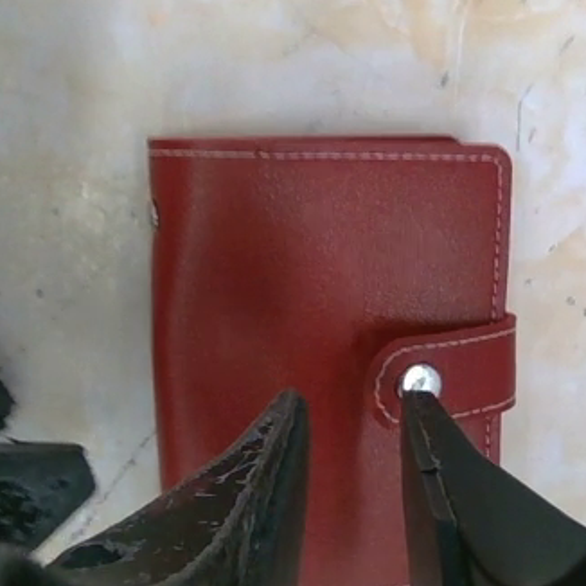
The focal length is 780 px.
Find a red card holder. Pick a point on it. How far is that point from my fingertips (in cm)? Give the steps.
Where the fingertips would meet: pixel (357, 403), depth ~ 14.9 cm
Red card holder: pixel (331, 238), depth ~ 16.6 cm
Ahead = object depth - fingertip depth = 16.6 - 14.9 = 1.7 cm
Right of the fingertips ~ -0.6 cm
Down from the fingertips ~ -3.3 cm
Total distance = sqrt(ahead**2 + right**2 + down**2) = sqrt(1.7**2 + (-0.6)**2 + (-3.3)**2) = 3.8 cm
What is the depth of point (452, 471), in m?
0.101
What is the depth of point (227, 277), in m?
0.165
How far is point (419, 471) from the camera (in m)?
0.110
